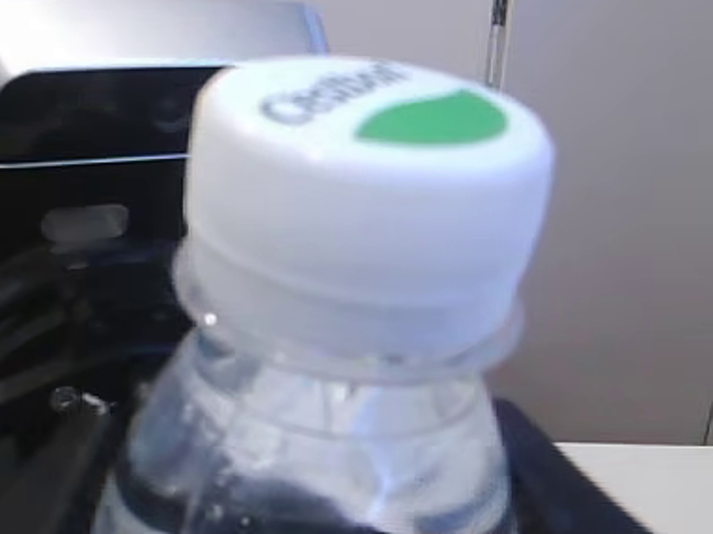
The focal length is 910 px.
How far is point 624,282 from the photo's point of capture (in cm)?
140.8

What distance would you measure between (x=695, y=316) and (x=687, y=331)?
0.090 feet

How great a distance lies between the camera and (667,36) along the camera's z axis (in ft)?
4.06

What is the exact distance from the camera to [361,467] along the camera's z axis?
87 millimetres

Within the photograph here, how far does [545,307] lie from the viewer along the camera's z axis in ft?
4.58

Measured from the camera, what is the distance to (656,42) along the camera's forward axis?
48.73 inches

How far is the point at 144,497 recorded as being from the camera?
0.09m

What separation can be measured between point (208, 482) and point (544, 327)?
1361 mm

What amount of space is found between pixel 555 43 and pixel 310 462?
1194 mm

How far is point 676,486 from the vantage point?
0.76m

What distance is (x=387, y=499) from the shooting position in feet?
0.29

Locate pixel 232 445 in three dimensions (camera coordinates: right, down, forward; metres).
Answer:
(-0.012, 0.017, 0.087)

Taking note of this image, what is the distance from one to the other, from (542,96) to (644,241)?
0.29 meters

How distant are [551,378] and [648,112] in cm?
43.4

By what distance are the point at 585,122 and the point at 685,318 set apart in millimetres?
388

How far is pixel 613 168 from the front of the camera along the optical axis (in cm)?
131.3

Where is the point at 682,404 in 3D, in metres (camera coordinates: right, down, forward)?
(0.525, 0.221, 1.539)

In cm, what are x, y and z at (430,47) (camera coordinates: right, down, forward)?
(9.5, -28.5, 118.7)
